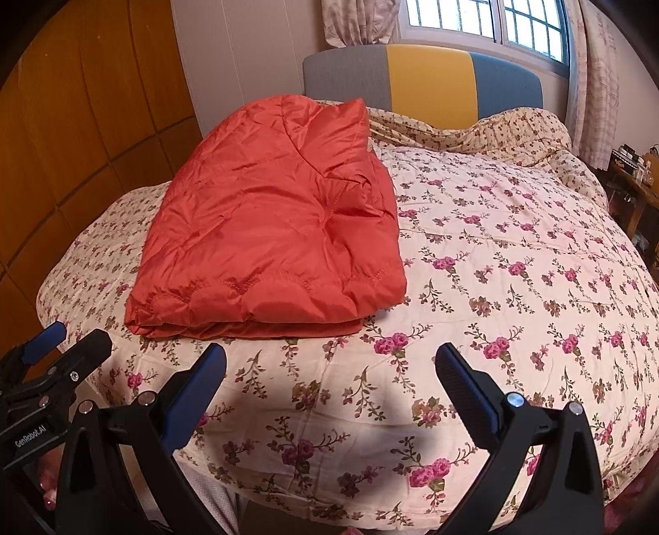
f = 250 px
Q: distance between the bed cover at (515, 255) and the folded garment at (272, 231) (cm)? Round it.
29
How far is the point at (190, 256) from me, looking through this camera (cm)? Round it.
18
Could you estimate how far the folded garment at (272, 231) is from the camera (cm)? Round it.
19
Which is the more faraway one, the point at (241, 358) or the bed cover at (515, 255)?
bed cover at (515, 255)
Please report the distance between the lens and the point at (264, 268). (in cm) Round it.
17
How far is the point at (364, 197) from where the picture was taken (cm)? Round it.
21
